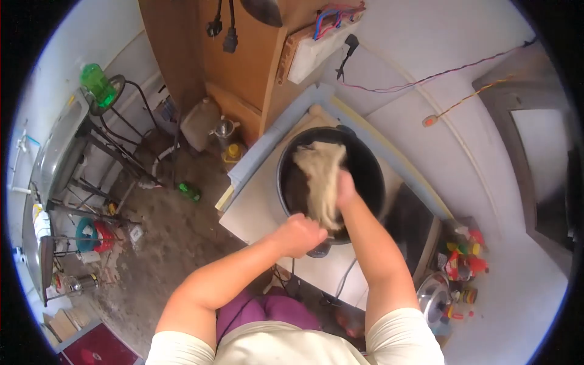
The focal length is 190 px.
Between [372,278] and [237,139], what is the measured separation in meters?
0.903

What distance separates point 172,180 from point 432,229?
1.533 metres

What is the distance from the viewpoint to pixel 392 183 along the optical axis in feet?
2.201

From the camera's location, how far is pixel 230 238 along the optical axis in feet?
3.685

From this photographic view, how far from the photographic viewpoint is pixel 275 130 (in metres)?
0.557

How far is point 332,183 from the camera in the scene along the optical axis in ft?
1.267

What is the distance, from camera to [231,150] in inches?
33.69

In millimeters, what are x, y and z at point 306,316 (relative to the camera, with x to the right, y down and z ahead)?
(39, 405, 516)

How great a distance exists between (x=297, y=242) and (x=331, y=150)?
0.208 meters

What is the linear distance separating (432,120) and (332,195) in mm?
417

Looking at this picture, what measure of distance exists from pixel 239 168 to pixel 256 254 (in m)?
0.268

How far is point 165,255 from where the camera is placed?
0.965 m

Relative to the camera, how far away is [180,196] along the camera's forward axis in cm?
108.1

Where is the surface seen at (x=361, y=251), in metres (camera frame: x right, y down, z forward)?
(0.132, 0.116, 0.344)

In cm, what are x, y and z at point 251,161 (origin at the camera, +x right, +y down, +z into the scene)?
(-12.5, -9.1, 52.4)

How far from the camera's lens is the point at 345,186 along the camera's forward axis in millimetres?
403

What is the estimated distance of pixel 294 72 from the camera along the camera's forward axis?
0.275 metres
